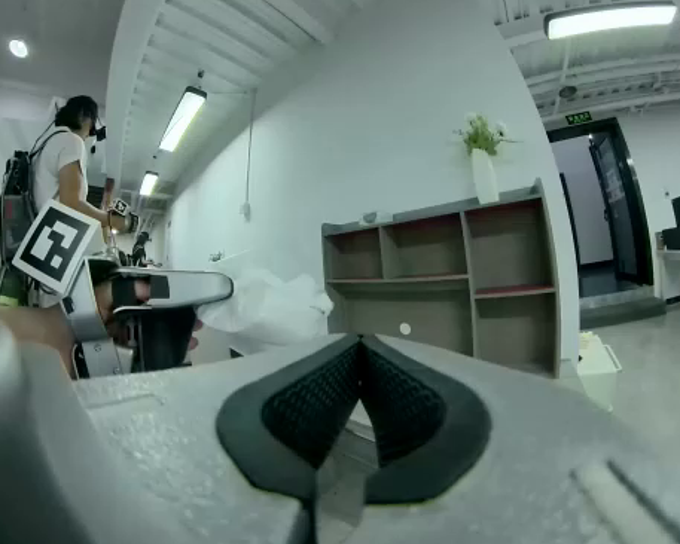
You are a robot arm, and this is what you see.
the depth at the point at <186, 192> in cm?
289 centimeters
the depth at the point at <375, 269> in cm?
95 centimeters
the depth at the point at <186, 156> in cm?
269 centimeters
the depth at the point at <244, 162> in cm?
169 centimeters
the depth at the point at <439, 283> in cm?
78 centimeters
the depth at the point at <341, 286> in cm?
104 centimeters
